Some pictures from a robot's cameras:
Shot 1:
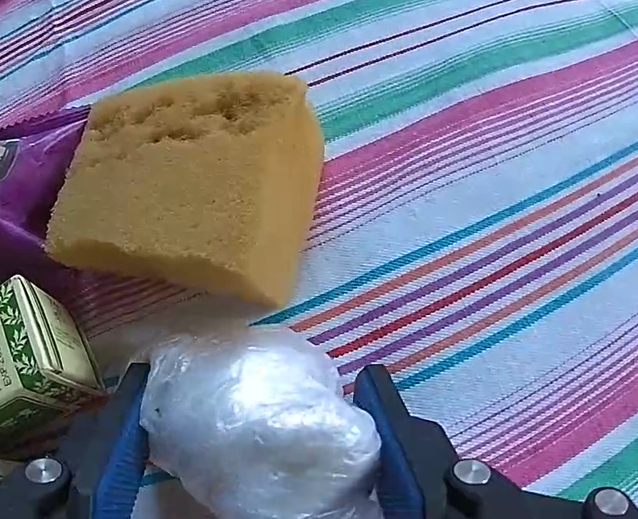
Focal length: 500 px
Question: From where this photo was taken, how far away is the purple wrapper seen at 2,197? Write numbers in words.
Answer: Twelve centimetres

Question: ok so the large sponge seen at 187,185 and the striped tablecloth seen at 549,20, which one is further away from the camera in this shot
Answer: The striped tablecloth

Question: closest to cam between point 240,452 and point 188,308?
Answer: Point 240,452

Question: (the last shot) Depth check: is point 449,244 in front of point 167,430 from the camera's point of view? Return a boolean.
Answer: False

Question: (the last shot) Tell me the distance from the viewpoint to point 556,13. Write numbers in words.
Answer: Seventeen centimetres

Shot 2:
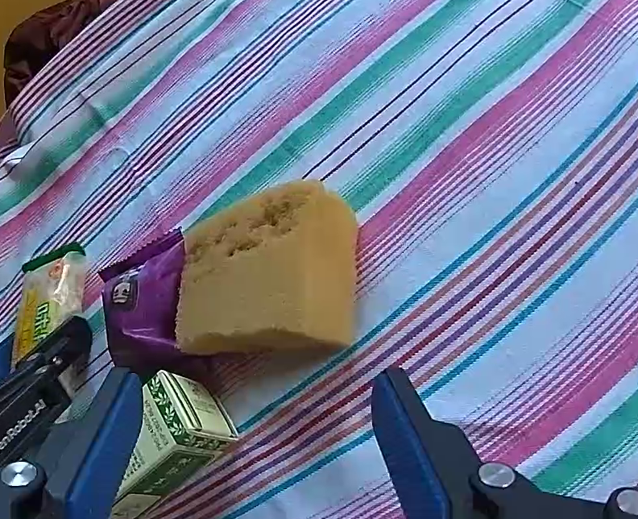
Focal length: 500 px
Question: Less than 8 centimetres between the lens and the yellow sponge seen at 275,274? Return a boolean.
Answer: False

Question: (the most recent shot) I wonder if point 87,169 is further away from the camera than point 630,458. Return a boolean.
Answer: True

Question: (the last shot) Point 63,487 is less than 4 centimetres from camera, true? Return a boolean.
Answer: False

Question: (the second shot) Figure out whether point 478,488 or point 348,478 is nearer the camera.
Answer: Point 478,488

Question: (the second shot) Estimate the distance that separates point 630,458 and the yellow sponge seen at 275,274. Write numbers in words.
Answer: Fourteen centimetres

